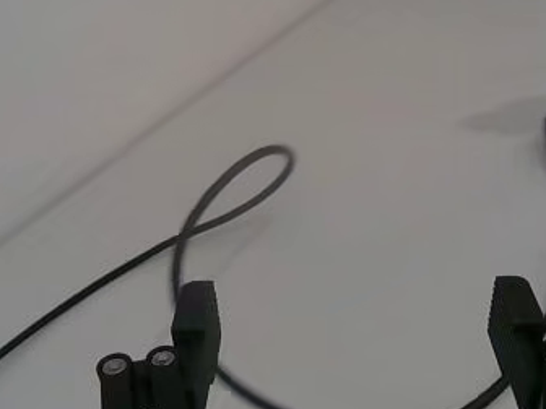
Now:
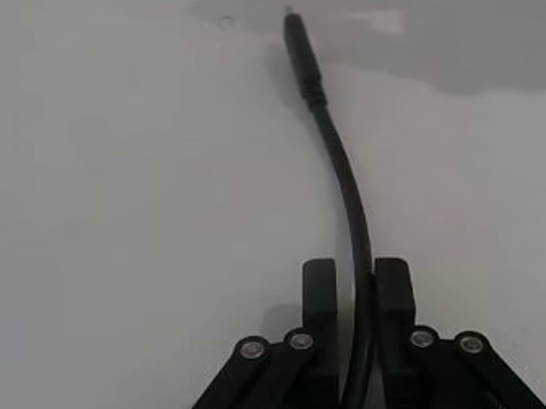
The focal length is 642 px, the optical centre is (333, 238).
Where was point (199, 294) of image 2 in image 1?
[463, 313]
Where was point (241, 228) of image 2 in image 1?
[485, 279]
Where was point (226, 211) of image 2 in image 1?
[477, 271]
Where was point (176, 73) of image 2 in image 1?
[444, 200]
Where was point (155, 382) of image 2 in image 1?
[441, 354]
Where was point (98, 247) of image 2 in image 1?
[407, 291]
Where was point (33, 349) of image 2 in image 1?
[377, 340]
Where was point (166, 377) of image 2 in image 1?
[447, 351]
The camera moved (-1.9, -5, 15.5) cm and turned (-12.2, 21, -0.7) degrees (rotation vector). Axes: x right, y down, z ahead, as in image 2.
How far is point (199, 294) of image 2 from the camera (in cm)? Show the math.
Match in image 1: (463, 313)
Lens distortion: small
With the camera's turn undone = (463, 313) rotated by (12.2, -21, 0.7) degrees = (224, 174)
Shift in y = 174 - 294 = -120 px
Pixels from centre = 174 - 238 = -64 px
Depth = (focal length * move down - pixels from centre * move ahead) / shift = (642 * (-5) - (-64) * 15.5) / (-120) = (-3210 - (-992)) / (-120) = -2218 / (-120) = 18.5 cm
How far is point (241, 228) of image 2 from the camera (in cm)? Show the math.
Match in image 1: (485, 279)
Lens distortion: small
With the camera's turn undone = (485, 279) rotated by (12.2, -21, 0.7) degrees = (246, 141)
Shift in y = 141 - 228 = -87 px
Pixels from centre = 141 - 238 = -97 px
Depth = (focal length * move down - pixels from centre * move ahead) / shift = (642 * (-5) - (-97) * 15.5) / (-87) = (-3210 - (-1503.5)) / (-87) = -1706.5 / (-87) = 19.6 cm
